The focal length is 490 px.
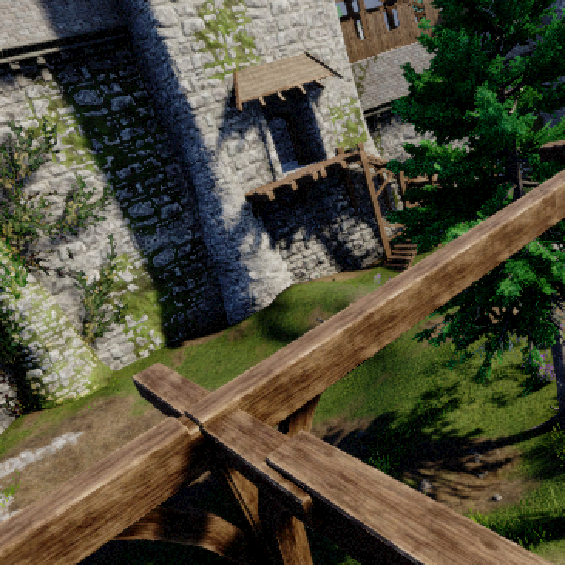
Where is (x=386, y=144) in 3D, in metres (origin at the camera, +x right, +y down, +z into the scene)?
(6.77, -8.45, 32.15)

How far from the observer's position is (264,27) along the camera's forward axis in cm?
2479

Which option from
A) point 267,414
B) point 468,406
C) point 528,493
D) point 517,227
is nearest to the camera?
point 267,414

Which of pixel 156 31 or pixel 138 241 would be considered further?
pixel 138 241

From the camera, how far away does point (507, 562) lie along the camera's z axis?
4.51ft

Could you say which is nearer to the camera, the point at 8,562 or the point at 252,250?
the point at 8,562

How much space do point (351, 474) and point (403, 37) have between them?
3385 centimetres

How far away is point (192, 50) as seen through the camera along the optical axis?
23.0 meters

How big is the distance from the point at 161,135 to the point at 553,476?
74.0 ft

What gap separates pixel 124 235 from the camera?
2486 cm

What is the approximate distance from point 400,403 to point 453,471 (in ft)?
10.6

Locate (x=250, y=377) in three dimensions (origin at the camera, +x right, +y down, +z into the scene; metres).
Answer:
(-0.19, 0.63, 3.19)

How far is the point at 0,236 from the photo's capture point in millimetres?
21794

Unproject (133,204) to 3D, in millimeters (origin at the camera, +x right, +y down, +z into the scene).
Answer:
(-6882, -3452, 25021)

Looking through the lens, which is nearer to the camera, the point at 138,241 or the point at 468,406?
the point at 468,406

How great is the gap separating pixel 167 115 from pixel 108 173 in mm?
3826

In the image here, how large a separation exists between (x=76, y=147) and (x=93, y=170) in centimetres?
109

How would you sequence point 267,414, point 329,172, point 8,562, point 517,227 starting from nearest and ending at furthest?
point 8,562, point 267,414, point 517,227, point 329,172

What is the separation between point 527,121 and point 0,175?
823 inches

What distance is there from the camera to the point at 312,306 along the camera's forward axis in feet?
75.2

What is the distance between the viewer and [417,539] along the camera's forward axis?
1574 mm

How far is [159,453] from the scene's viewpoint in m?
2.78

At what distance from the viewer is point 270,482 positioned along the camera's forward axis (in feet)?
7.31
